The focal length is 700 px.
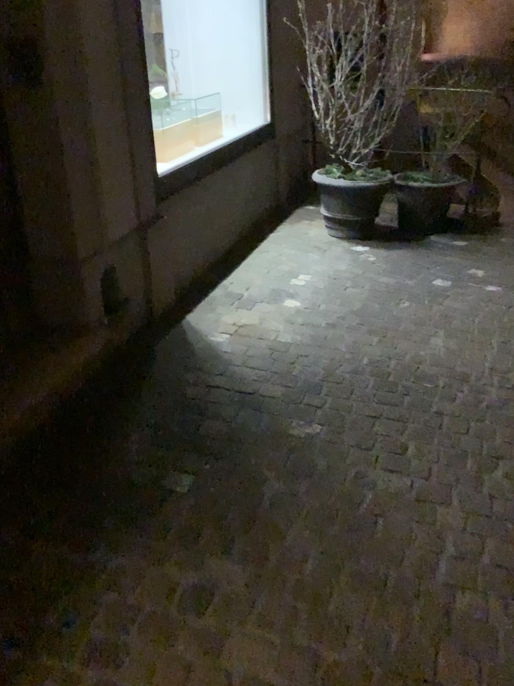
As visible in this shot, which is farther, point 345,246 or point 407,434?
point 345,246

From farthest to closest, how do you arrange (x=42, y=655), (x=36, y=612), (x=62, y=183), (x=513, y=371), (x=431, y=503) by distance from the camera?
(x=513, y=371), (x=62, y=183), (x=431, y=503), (x=36, y=612), (x=42, y=655)

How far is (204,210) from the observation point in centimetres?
402

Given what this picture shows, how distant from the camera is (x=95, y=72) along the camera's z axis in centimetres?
276

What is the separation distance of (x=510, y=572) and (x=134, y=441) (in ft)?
4.17

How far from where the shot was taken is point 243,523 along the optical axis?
2.04 metres

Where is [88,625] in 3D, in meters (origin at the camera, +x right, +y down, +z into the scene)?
(-0.41, 0.68, 1.69)

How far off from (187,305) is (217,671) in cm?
230

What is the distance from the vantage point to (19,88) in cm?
255

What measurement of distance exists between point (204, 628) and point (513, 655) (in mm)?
733

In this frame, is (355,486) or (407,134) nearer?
(355,486)

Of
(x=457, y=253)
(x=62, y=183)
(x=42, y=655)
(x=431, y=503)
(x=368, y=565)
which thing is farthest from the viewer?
(x=457, y=253)

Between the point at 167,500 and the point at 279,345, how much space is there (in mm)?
1190

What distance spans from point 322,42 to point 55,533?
145 inches

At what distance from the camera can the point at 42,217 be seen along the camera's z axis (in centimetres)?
273

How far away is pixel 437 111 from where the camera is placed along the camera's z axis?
4.61 meters

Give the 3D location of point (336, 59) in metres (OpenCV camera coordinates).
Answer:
(0.51, -1.85, 4.51)

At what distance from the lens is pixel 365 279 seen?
4087mm

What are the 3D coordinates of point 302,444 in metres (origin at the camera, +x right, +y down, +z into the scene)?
(0.16, 0.35, 2.42)

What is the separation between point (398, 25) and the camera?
4.16 m

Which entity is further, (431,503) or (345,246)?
(345,246)

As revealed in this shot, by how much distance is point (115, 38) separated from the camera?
2.88 metres

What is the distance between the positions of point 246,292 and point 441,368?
124 cm
